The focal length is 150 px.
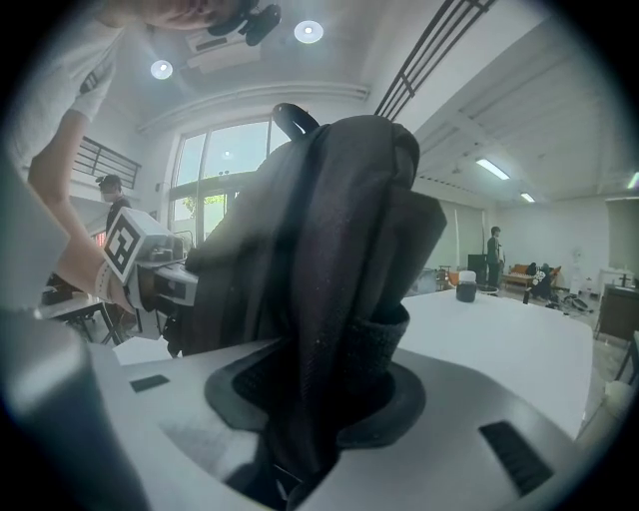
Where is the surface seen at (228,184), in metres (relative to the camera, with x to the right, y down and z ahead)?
(-1.885, -1.550, 2.613)

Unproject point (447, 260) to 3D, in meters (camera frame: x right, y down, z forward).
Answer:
(3.358, 0.028, 3.291)

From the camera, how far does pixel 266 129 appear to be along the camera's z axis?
2.608m

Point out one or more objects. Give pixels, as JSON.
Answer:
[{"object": "backpack", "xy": [328, 249]}, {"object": "table", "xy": [499, 340]}]

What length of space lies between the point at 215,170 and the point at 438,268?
5.703 m

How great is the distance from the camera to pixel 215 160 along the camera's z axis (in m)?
2.534

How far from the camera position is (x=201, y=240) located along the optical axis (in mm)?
2656

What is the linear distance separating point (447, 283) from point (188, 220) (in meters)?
6.184

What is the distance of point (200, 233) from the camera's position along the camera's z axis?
8.653ft

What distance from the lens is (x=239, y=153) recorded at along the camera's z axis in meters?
2.590

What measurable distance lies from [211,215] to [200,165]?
1227 millimetres

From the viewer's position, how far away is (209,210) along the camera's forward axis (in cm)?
263.7

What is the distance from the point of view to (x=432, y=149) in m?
1.763

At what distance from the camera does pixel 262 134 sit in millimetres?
2610

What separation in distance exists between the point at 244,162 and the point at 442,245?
197.77 inches
